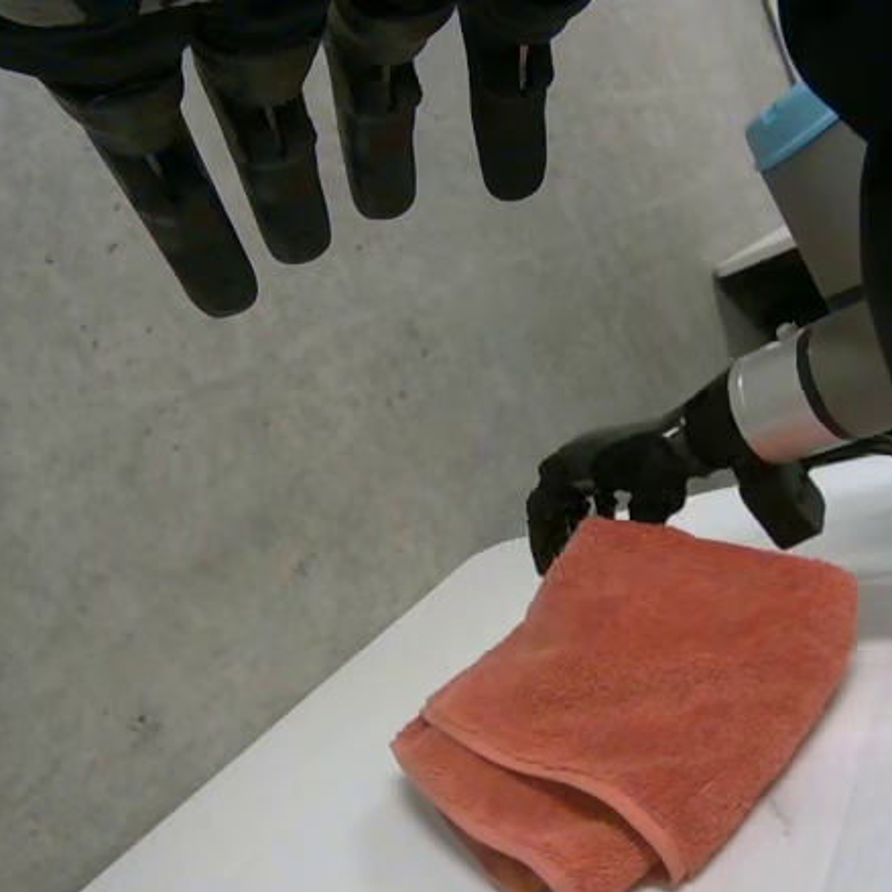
the towel seen at 606,746 real width	21.0 cm
